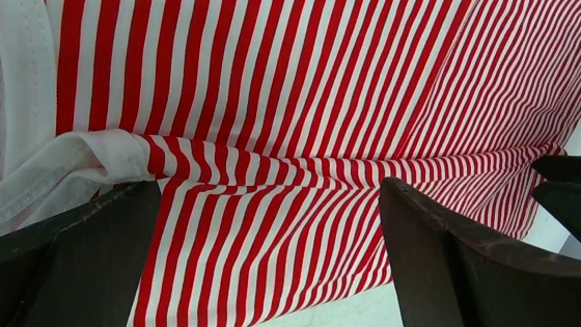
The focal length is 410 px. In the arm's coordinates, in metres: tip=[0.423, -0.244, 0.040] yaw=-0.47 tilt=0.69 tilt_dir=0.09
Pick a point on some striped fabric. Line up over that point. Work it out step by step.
Striped fabric: pixel (296, 47)
Going straight down, the gripper lands at: (238, 160)
Offset right in the picture: about 0.031 m
Offset up in the picture: about 0.039 m
Picture right, in the arm's axes = (cos(yaw), sin(yaw)) = (cos(-0.47), sin(-0.47)) = (0.892, -0.453)
Picture up, in the arm's axes = (-sin(yaw), cos(yaw)) = (0.453, 0.892)
Move = offset right * picture right + offset up * picture up = 0.031 * (0.892, -0.453) + 0.039 * (0.453, 0.892) = (0.045, 0.021) m
Target = tip + move = (0.423, -0.244) + (0.045, 0.021) = (0.468, -0.223) m
Length of the move = sqrt(0.045^2 + 0.021^2) = 0.050 m
Lined up already (within 0.02 m)? 0.050 >= 0.02, so no
